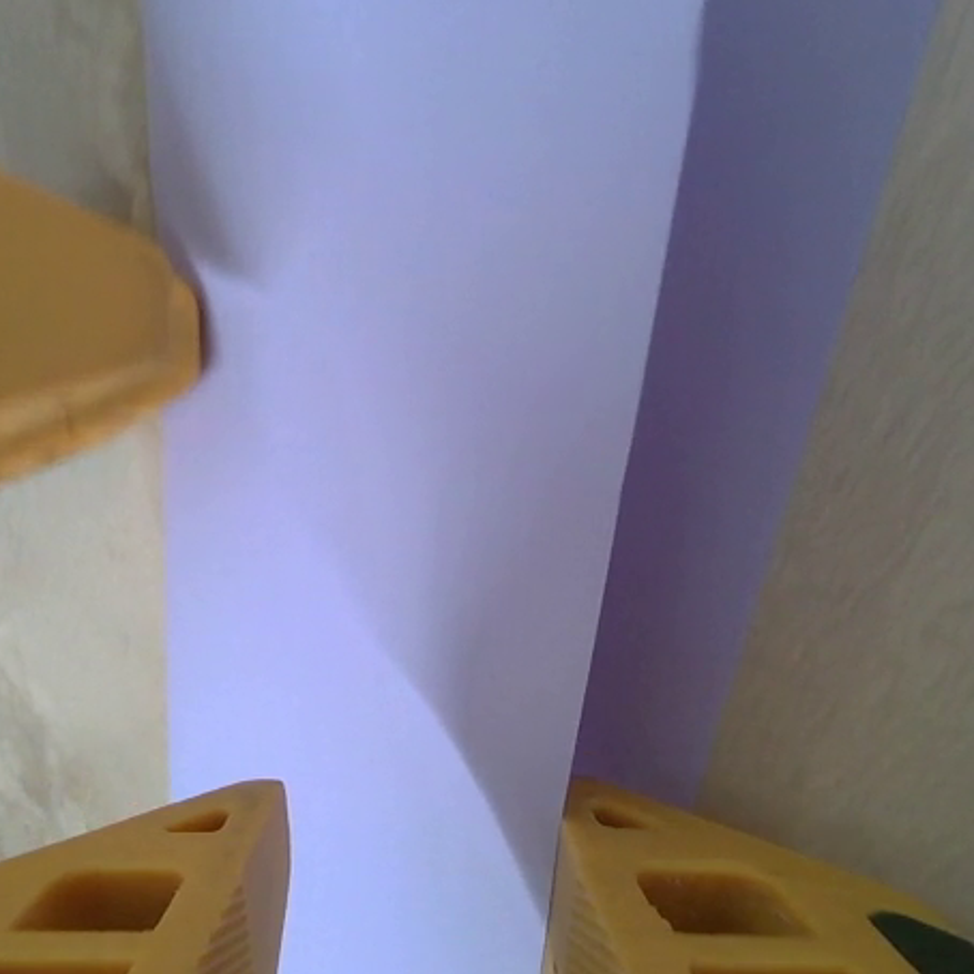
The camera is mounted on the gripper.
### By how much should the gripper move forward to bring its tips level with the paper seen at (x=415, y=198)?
0.032 m.

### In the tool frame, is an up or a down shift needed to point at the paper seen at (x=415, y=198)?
Up.

